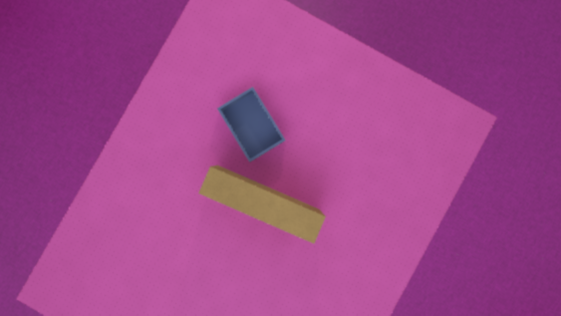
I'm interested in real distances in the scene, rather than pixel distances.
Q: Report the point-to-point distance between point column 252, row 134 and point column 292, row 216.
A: 222 mm
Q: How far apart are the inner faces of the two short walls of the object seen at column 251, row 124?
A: 127 mm
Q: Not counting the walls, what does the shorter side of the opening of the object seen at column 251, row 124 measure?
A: 82 mm
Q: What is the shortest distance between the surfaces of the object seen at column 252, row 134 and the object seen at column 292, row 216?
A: 36 mm
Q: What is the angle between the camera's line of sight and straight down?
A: 1°
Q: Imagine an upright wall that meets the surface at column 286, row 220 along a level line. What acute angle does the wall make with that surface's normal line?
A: 0°
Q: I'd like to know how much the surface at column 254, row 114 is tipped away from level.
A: 0°
